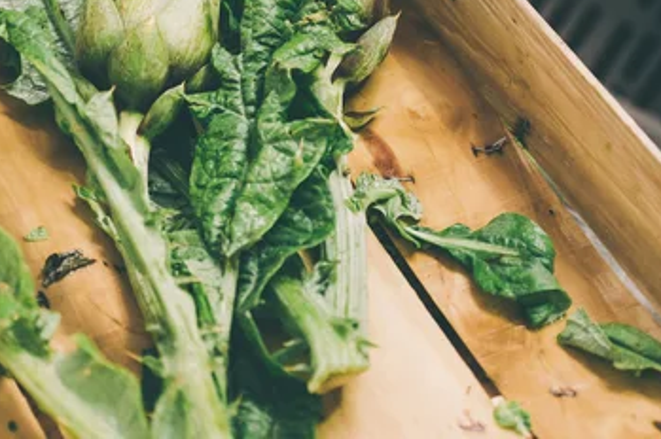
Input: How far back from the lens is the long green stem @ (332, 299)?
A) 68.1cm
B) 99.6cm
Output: B
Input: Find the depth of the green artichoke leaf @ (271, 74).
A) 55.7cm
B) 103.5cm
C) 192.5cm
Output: B
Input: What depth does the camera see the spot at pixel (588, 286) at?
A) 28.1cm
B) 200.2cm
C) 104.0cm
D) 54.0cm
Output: C
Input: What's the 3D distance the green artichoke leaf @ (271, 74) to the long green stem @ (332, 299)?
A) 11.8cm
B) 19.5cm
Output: A
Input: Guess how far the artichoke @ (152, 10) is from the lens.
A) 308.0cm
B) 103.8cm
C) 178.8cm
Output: B
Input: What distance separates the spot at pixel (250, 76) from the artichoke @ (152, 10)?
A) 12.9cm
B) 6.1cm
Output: B
